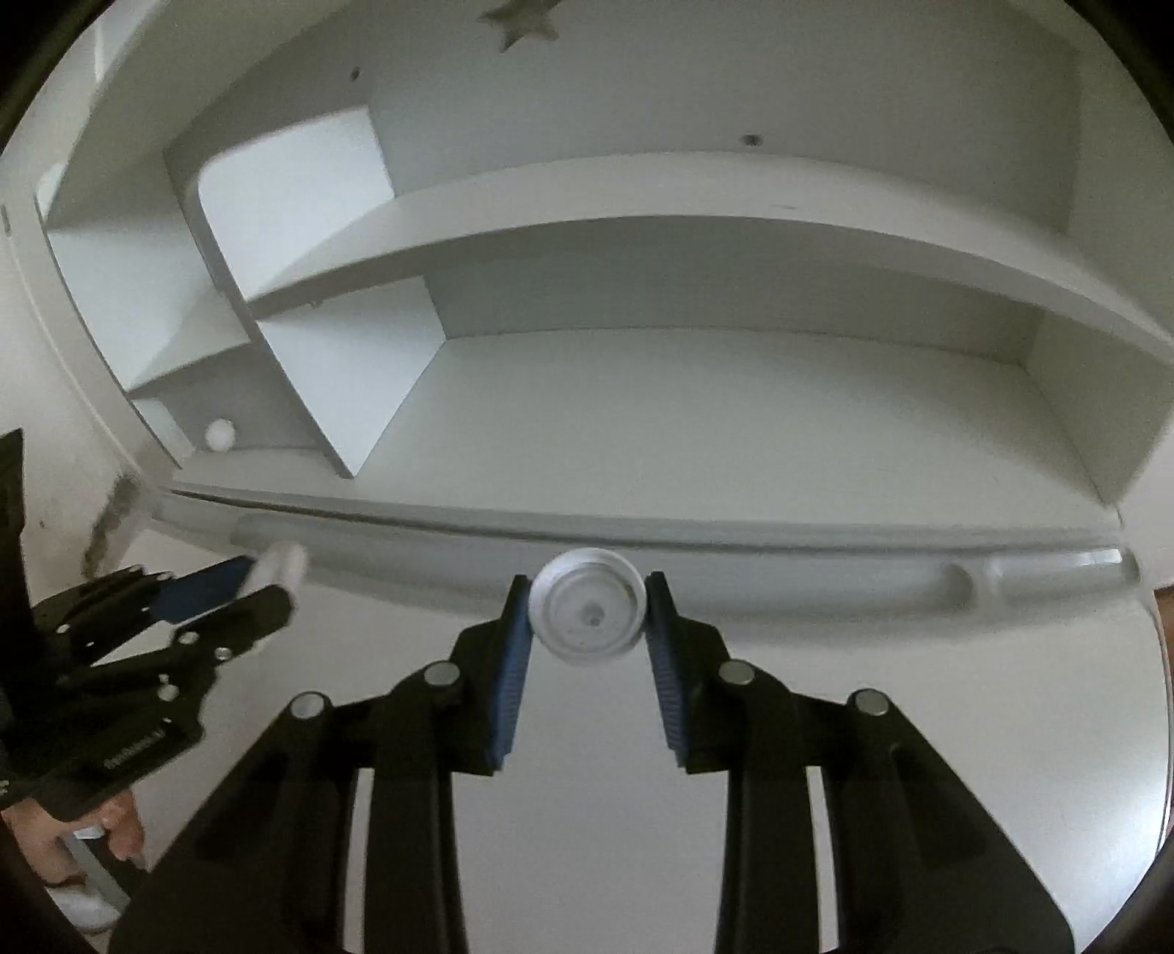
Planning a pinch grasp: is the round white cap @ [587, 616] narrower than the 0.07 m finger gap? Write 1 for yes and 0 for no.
1

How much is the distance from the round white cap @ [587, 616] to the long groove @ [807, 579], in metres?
0.109

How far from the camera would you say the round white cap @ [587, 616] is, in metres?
0.111

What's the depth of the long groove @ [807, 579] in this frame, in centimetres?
16.7

